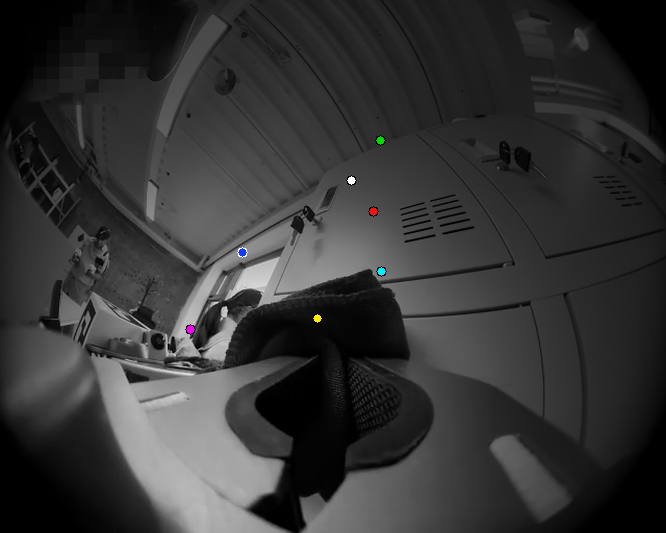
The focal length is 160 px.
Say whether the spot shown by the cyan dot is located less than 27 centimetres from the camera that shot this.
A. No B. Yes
B
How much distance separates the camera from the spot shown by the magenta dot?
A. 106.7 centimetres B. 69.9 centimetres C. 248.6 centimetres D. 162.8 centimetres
C
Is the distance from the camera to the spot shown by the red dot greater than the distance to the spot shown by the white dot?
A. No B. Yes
A
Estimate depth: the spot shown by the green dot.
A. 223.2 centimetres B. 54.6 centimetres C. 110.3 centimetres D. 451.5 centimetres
C
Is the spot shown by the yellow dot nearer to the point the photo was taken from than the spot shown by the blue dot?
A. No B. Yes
B
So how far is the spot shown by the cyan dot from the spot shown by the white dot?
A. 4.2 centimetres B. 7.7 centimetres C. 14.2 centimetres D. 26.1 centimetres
D
